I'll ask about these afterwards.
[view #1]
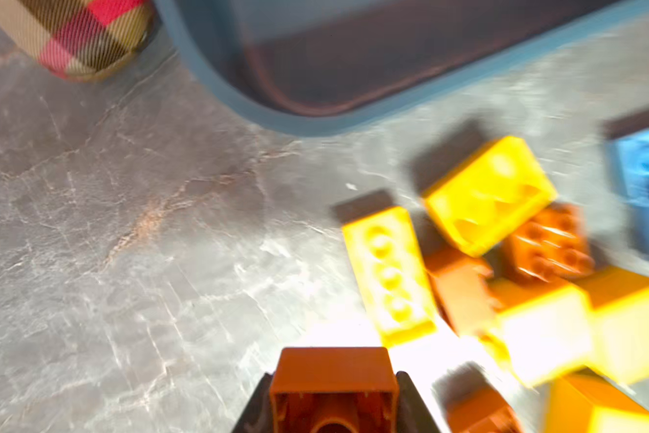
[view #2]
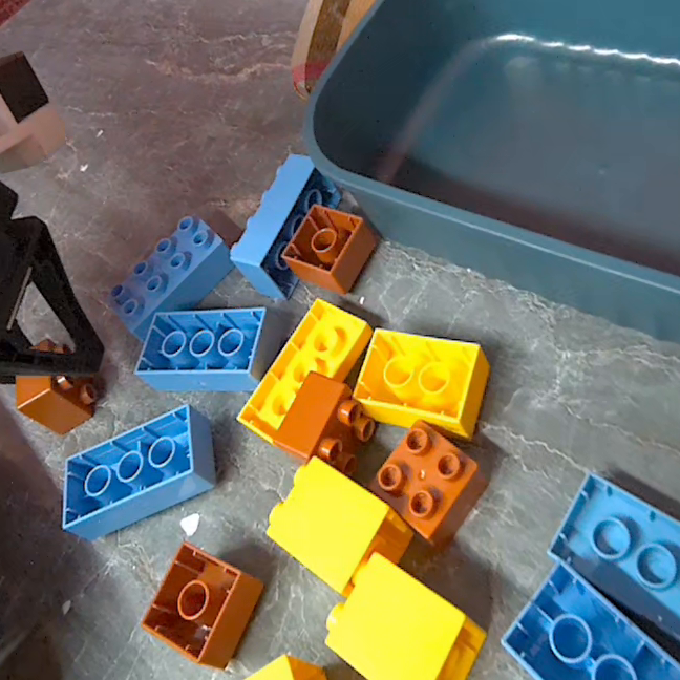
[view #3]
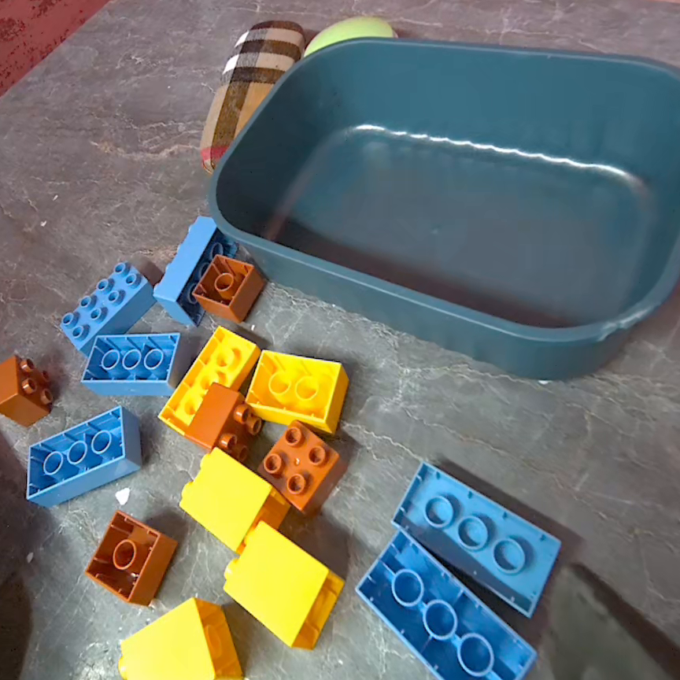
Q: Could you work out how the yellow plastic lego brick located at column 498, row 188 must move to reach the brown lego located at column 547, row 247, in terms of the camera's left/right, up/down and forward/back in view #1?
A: 2.5cm to the right / 2.6cm down / 0.3cm forward.
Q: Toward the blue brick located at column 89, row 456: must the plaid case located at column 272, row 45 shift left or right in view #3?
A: Left.
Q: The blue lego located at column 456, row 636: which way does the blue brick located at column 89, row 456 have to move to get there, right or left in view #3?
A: Right.
